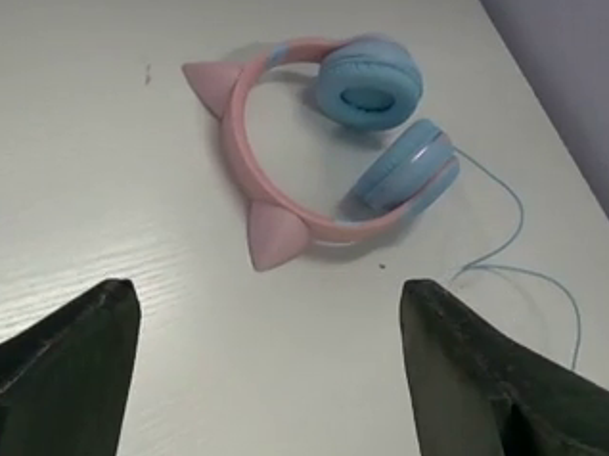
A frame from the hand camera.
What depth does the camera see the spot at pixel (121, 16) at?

about 55.9 centimeters

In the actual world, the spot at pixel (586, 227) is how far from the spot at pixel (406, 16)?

about 28.2 centimeters

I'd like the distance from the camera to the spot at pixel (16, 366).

about 9.7 centimeters

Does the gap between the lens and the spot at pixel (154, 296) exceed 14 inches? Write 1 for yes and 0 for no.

1

